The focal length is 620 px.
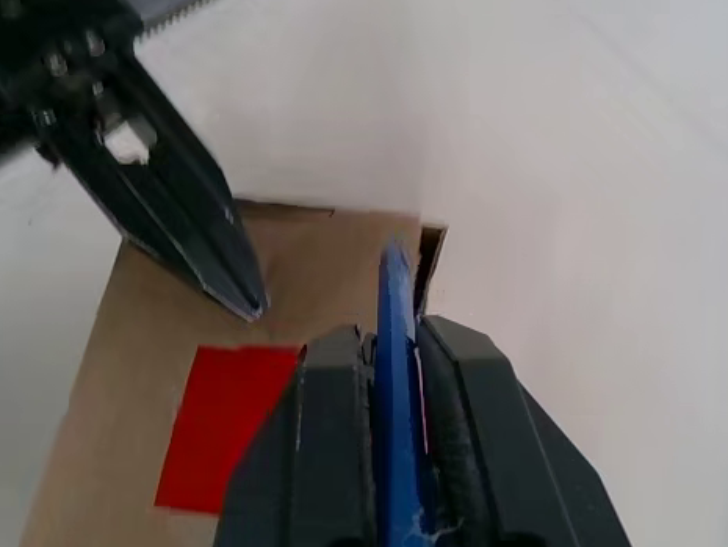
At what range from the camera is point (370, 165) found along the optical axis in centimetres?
26.1

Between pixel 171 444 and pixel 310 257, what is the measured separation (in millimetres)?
59

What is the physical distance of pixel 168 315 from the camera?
16.2 cm

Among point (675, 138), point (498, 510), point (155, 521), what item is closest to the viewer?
point (498, 510)

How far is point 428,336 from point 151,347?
98mm

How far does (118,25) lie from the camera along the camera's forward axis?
145 millimetres

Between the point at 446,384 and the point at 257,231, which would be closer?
the point at 446,384

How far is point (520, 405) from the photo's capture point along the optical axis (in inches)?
2.69

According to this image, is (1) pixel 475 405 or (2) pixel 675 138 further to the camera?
(2) pixel 675 138

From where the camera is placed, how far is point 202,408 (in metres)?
0.15

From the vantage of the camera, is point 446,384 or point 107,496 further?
point 107,496

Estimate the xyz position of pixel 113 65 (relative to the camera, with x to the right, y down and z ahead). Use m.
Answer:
(-0.060, -0.050, 0.149)

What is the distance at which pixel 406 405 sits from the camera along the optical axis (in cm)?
7.2

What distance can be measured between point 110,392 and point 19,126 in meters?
0.07

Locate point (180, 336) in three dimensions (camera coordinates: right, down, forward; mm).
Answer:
(-47, 16, 159)

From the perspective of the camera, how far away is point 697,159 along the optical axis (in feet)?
0.84

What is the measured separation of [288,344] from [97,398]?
0.05 metres

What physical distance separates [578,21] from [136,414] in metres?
0.27

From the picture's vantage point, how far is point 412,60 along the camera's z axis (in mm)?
288

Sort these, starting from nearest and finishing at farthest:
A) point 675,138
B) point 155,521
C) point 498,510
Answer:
point 498,510 → point 155,521 → point 675,138

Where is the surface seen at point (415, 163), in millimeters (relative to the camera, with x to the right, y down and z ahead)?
(22, -46, 261)

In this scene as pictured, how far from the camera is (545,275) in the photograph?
0.23m

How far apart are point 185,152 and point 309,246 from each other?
40mm
